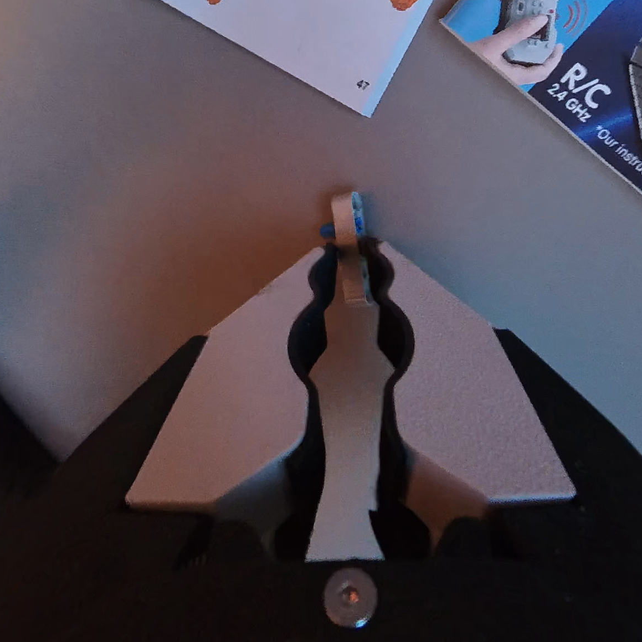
Please compare pixel <221, 244> and pixel <608, 558> and say which is nearer to the camera. Reply in plain English.
Pixel <608, 558>.
which of pixel <180, 21> and pixel <127, 290> does the camera see from farther away
Reply in plain English.
Pixel <127, 290> is the more distant one.
How far into the scene is pixel <71, 340>, counting from the camera? Round it. Reply in plain English.
I'd say 9 in.
the depth at pixel <531, 194>? Round it. Reply in plain English.
I'd estimate 5 in.
From the camera, how far is pixel <518, 446>? Round it. Reply in plain English.
Estimated at 3 in.
how far apart pixel <180, 21> and pixel <518, 446>
Round it. Reply in plain English.
~8 in
